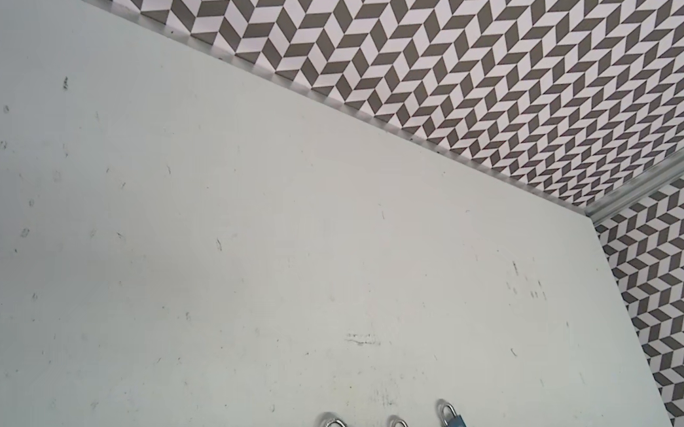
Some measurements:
At what distance from the camera does the point at <352, 99> appear?
(A) 277mm
(B) 409mm
(C) 896mm
(D) 606mm
(D) 606mm

Depth-wise, the point at <364, 401> or the point at <391, 231>: which comes first?
(A) the point at <391, 231>
(B) the point at <364, 401>
(B) the point at <364, 401>

Say which is more distant from the camera: the point at <90, 286> or the point at <542, 108>.
(A) the point at <90, 286>
(B) the point at <542, 108>
(B) the point at <542, 108>

